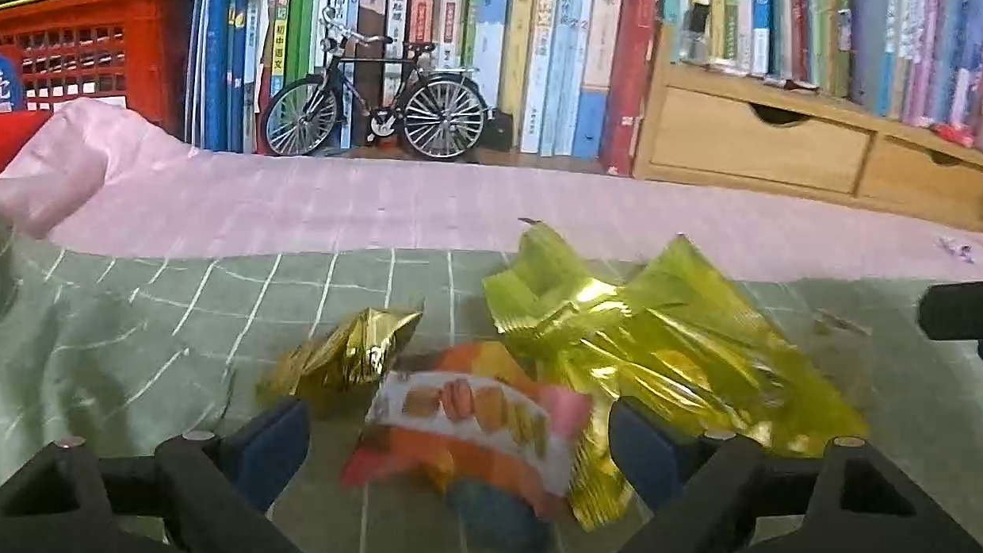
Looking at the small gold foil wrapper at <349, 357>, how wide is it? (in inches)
0.9 in
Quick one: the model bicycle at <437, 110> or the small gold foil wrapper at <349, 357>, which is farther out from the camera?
the model bicycle
